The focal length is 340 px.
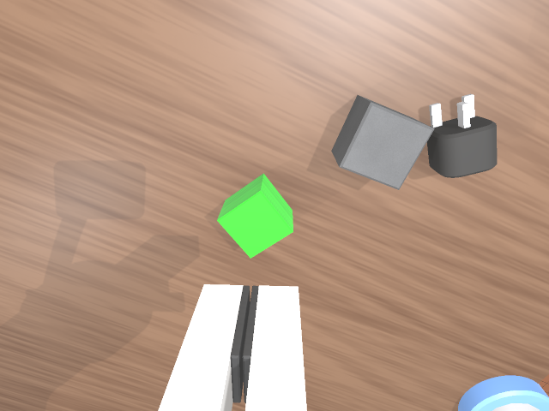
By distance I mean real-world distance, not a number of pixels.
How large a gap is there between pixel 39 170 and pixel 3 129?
3.8 centimetres

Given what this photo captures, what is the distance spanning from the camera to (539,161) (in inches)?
10.16

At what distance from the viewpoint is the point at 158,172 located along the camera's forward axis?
0.27 m

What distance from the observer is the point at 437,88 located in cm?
23.9

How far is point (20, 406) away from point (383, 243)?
1.486 ft

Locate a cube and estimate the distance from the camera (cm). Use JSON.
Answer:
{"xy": [256, 217], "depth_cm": 24.0}

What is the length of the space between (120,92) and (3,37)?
8.3 centimetres

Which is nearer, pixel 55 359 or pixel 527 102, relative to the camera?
pixel 527 102

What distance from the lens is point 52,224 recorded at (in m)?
0.29

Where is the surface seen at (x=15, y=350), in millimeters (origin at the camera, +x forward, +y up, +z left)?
(358, -154, 275)

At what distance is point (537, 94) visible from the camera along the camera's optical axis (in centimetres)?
23.9

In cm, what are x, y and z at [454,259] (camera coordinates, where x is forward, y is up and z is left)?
(29.6, -4.7, -15.8)

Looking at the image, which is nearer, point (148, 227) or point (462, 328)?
point (148, 227)

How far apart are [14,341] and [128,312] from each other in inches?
5.29

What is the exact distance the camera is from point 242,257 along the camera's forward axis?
301mm

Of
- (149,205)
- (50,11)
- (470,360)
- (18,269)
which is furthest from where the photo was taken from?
(470,360)

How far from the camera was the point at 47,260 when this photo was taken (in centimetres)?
30.9

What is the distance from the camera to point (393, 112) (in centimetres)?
20.5

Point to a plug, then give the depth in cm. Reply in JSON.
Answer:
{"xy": [461, 141], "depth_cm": 21.6}
